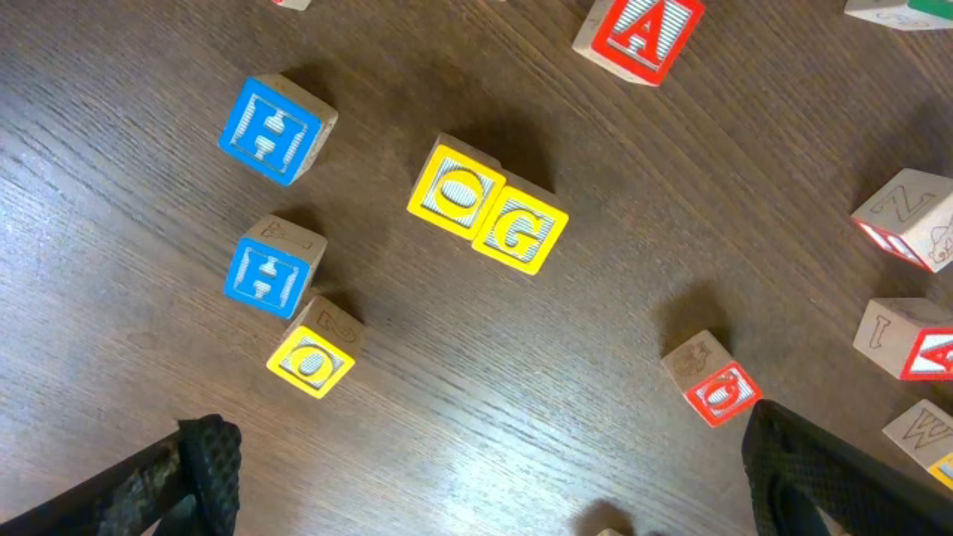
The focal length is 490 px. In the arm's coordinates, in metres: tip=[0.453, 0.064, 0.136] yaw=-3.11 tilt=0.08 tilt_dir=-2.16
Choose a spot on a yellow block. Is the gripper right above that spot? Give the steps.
Yellow block: at (524, 225)
Where the gripper would land: (462, 243)
Error right in the picture ~ 0.025 m
Error up in the picture ~ 0.008 m
Picture right, in the arm's axes = (cos(yaw), sin(yaw)) = (cos(-3.11), sin(-3.11)) = (-1.000, -0.032)
Picture up, in the arm's axes = (-sin(yaw), cos(yaw)) = (0.032, -1.000)
Move = error right * picture right + error up * picture up = 0.025 * (-1.000, -0.032) + 0.008 * (0.032, -1.000) = (-0.025, -0.009) m
New position = tip + move = (0.453, 0.064) + (-0.025, -0.009) = (0.428, 0.055) m
Length of the move = sqrt((-0.025)**2 + (-0.009)**2) = 0.027 m
Lined up (within 0.02 m)? 0.027 >= 0.02, so no
